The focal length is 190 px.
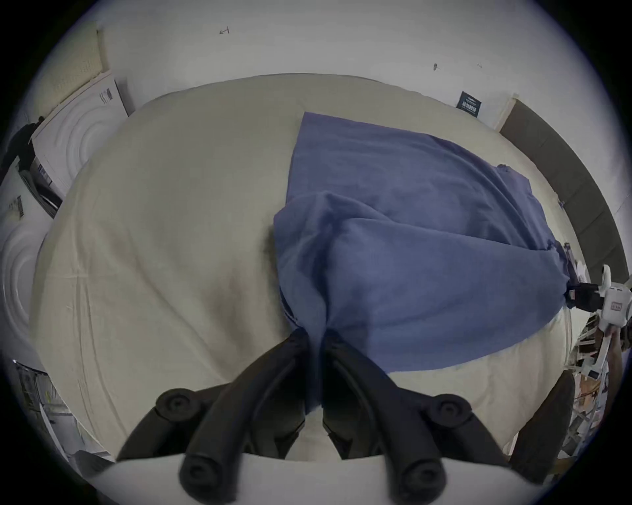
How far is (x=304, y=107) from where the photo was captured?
11.54 inches

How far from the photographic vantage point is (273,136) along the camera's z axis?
0.229 meters

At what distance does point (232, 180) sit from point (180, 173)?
0.299 ft

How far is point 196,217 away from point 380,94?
0.613 m

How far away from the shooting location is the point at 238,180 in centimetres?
18.6

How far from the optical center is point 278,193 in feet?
0.592

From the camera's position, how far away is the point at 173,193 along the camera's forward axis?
17.6cm

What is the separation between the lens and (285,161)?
20.4 centimetres

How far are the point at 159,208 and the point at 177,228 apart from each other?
0.169ft

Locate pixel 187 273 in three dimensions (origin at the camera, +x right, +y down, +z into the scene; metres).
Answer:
(-0.120, 0.019, 0.146)

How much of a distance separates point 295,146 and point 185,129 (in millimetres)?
259

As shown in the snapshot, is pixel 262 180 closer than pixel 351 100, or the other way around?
pixel 262 180

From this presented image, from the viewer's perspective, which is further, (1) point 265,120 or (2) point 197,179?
(1) point 265,120

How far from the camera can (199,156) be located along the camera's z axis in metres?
0.207

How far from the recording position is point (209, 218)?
163 mm

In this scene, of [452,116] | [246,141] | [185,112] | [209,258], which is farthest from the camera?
[452,116]

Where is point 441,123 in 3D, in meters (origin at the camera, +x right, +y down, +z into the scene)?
(0.350, -0.366, 0.363)

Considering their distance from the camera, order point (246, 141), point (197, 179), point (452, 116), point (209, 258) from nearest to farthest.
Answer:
point (209, 258)
point (197, 179)
point (246, 141)
point (452, 116)

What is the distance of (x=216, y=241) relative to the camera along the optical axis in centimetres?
15.5

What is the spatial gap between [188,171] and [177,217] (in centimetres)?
7.8

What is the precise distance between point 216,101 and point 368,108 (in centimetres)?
38.0

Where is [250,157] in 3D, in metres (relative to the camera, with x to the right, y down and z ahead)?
(-0.082, -0.119, 0.204)
